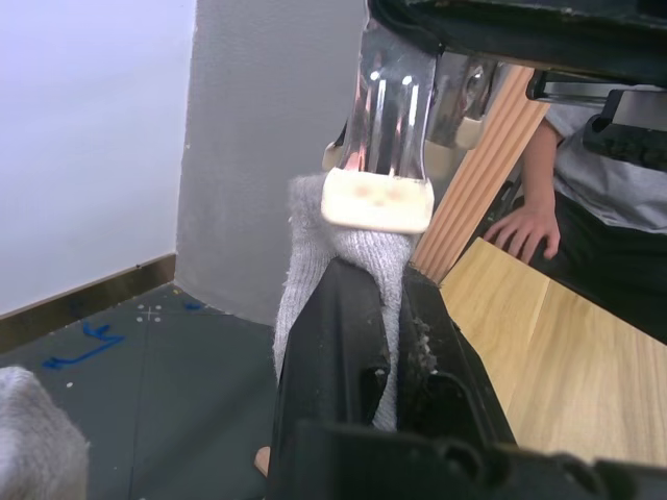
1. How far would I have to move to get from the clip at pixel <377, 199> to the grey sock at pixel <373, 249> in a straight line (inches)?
0.4 inches
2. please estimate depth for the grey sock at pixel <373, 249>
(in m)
0.075 meters
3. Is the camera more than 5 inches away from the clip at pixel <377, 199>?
No
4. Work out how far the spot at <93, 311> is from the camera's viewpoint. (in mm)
949 millimeters
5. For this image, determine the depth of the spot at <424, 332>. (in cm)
6.8 centimeters
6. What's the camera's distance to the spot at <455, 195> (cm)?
39.8 centimeters
